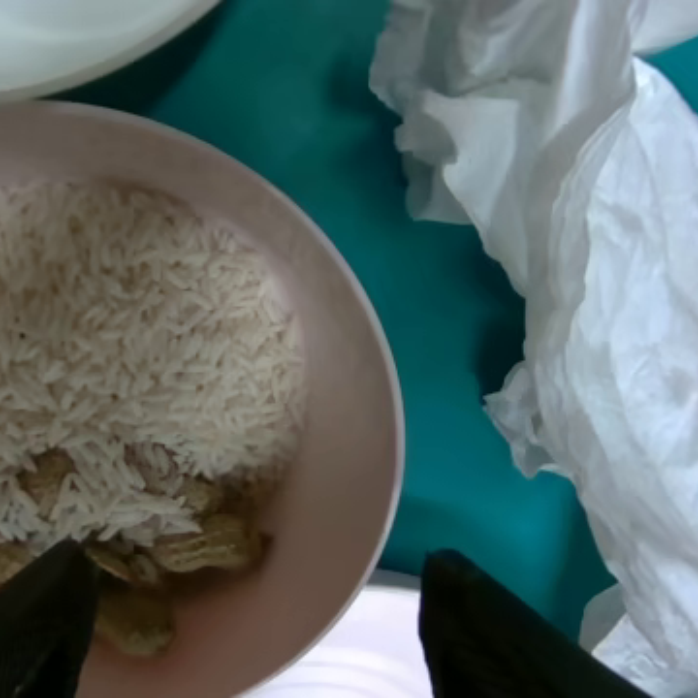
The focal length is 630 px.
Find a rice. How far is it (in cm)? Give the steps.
Location: (78, 328)
Edge pixels: (72, 183), (83, 538)
Span in pixels = √((83 − 72)² + (538 − 183)²) = 355 px
Actual span ≈ 7.5 cm
Distance from the camera = focal length × actual span ÷ span in pixels = 630 × 7.5 ÷ 355 = 13.3 cm
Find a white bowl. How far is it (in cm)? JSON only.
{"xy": [28, 39], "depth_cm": 12.8}
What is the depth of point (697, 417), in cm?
10.7
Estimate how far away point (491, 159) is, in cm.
9.1
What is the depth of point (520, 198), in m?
0.092
